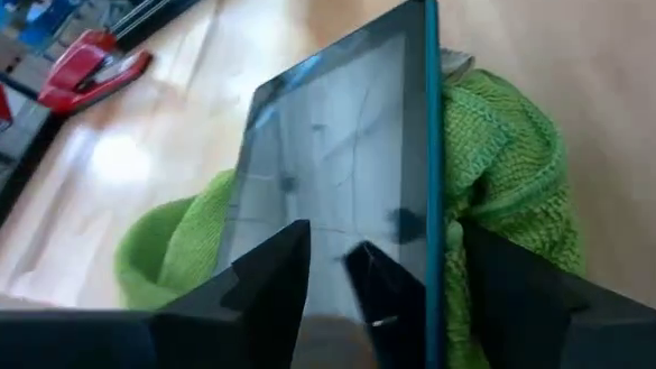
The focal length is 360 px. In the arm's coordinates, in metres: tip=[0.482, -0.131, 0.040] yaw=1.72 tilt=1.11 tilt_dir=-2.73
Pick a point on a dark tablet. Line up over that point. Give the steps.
Dark tablet: at (335, 180)
Spot straight below the gripper: (382, 235)
Offset right in the picture ≈ -0.013 m
Offset up in the picture ≈ 0.022 m
Picture right, in the arm's axes = (cos(yaw), sin(yaw)) = (cos(1.72), sin(1.72)) = (-0.149, 0.989)
Picture up, in the arm's axes = (-sin(yaw), cos(yaw)) = (-0.989, -0.149)
Move = offset right * picture right + offset up * picture up = -0.013 * (-0.149, 0.989) + 0.022 * (-0.989, -0.149) = (-0.020, -0.016) m
Goal = tip + move = (0.482, -0.131) + (-0.020, -0.016) = (0.462, -0.147) m
Distance to move = sqrt((-0.020)^2 + (-0.016)^2) = 0.026 m
Already lined up (within 0.02 m)? 0.026 >= 0.02, so no
